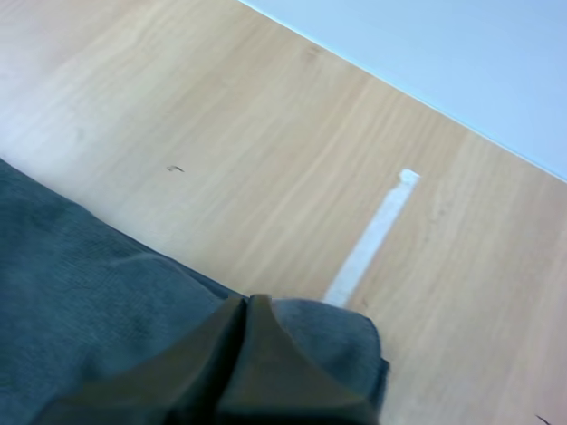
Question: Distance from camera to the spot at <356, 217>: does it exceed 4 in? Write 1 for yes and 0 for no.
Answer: 1

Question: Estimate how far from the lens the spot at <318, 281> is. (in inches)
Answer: 8.1 in

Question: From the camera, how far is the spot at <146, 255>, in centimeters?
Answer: 19.0 cm

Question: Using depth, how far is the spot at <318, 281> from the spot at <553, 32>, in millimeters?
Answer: 282 mm

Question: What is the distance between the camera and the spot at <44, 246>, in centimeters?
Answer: 19.7 cm

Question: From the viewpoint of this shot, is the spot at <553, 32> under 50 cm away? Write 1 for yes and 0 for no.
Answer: 1

